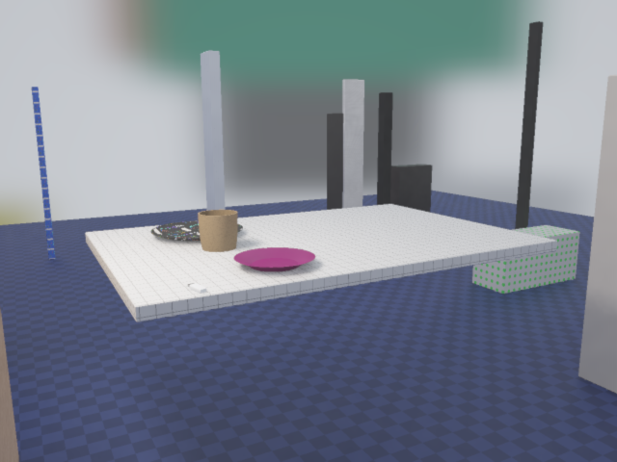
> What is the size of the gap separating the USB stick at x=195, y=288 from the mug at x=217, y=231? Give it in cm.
27.0 cm
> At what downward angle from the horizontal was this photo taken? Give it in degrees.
11 degrees
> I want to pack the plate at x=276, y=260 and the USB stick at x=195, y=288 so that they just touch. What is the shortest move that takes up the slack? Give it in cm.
12.1 cm
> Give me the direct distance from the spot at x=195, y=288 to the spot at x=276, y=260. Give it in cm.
25.3 cm
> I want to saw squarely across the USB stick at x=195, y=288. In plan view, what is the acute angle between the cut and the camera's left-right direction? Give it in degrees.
40 degrees
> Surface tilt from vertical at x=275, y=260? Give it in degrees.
88 degrees
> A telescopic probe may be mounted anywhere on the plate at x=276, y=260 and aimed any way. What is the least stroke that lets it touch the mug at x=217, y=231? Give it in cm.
8.7 cm
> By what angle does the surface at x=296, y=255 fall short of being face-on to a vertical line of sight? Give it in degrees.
22 degrees
